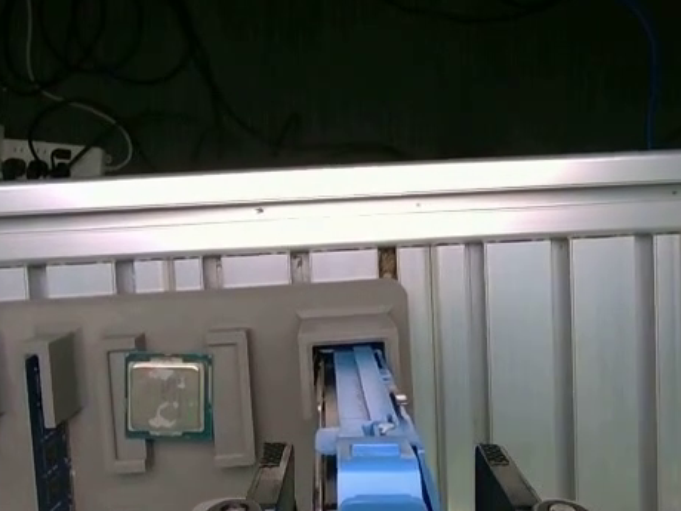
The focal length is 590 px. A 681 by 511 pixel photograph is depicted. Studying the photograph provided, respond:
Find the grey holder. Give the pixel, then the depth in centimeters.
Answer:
(59, 382), 24.5 centimeters

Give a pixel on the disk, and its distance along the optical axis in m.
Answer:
(376,416), 0.155 m

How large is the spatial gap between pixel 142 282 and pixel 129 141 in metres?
0.904

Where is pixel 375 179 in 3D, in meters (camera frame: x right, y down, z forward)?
(0.016, -0.034, 0.264)

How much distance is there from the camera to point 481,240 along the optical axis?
268 mm

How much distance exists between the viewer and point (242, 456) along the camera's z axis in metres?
0.255

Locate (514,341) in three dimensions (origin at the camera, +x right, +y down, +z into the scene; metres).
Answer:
(0.081, 0.040, 0.271)

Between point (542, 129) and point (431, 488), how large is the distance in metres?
1.069

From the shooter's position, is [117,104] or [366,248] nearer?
[366,248]

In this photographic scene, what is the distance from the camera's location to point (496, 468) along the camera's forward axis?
13.9 centimetres

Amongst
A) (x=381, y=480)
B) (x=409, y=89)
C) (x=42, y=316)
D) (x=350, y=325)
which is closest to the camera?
(x=381, y=480)

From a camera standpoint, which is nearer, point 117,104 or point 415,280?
point 415,280

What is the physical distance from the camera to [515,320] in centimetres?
27.1

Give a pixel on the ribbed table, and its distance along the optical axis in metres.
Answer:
(621, 366), 0.272 metres

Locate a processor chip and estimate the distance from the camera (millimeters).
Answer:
(165, 394), 251 millimeters

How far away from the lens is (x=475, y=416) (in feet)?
0.898

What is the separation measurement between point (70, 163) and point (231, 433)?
3.180ft

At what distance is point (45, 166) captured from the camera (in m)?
1.076

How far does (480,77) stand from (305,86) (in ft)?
1.074

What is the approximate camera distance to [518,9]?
1072 mm

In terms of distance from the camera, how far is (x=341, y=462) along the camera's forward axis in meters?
0.121
